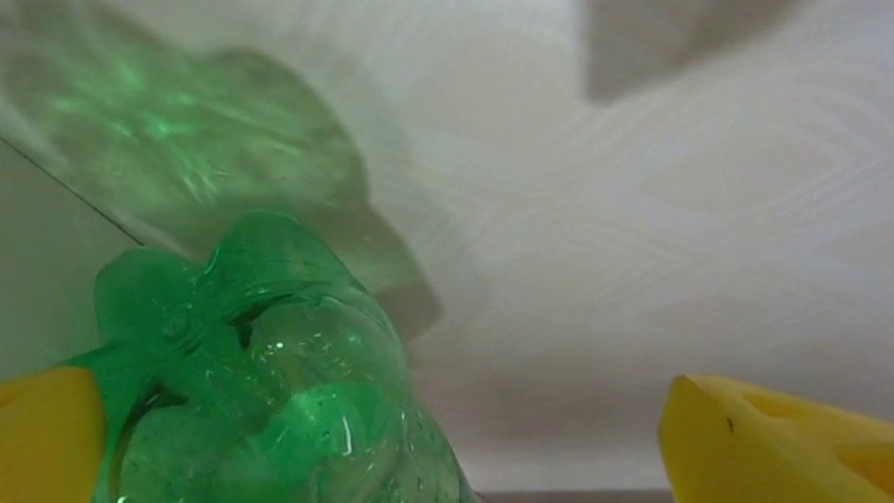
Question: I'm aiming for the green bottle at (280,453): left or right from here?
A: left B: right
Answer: A

